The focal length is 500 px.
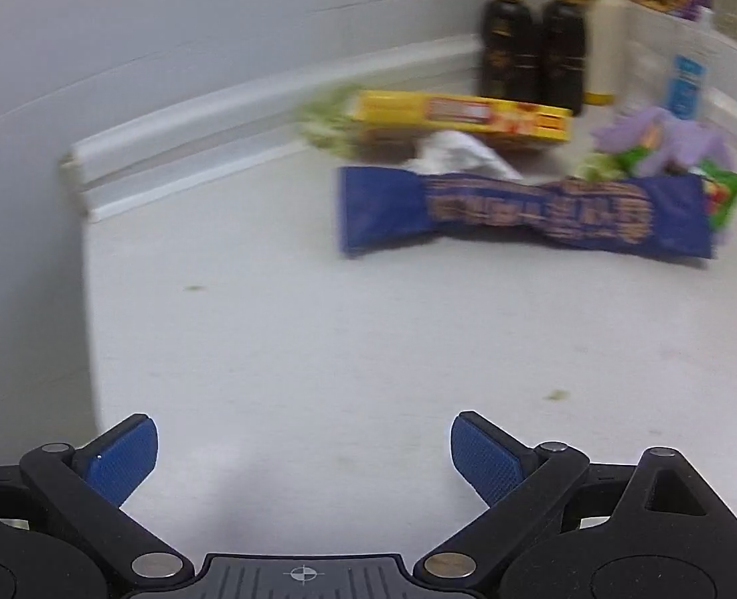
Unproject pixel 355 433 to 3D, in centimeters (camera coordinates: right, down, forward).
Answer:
(-0.5, 6.2, 22.8)

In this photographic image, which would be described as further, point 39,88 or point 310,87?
point 310,87

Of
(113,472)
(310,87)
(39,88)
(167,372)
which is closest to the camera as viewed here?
(113,472)

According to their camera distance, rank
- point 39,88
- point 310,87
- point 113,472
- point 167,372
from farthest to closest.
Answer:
point 310,87 → point 39,88 → point 167,372 → point 113,472

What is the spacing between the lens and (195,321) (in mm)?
279

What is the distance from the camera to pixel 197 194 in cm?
37.1

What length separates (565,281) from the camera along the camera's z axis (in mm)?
291

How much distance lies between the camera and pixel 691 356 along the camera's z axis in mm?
247

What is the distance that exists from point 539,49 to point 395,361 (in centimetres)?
33.9

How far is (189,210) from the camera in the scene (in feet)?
1.169

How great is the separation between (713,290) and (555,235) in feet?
0.402

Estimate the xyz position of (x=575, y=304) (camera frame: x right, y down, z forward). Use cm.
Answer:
(12.2, 0.3, 27.8)

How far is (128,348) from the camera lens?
0.874 ft

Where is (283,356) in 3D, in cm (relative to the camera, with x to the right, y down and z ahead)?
(-4.4, 3.0, 26.0)

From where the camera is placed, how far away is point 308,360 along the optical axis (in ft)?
0.846

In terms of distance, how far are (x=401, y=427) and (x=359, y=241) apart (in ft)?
0.403

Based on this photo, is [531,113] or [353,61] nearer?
[531,113]

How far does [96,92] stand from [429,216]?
0.865ft

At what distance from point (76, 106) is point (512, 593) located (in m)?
0.399

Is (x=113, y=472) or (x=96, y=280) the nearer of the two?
(x=113, y=472)

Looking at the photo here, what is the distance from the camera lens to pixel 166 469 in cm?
21.4

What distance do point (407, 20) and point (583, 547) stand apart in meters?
0.443

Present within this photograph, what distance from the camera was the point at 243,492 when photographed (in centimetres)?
20.7
